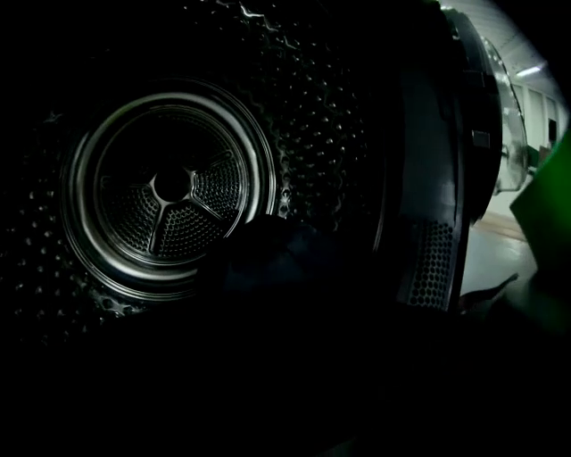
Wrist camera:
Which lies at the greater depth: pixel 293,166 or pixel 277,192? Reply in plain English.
Pixel 277,192, by depth.
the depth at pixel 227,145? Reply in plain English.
It's roughly 33.8cm from the lens.
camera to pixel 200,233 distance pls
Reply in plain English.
It's roughly 33.4cm from the lens.
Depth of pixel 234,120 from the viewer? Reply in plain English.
Its depth is about 30.9cm.
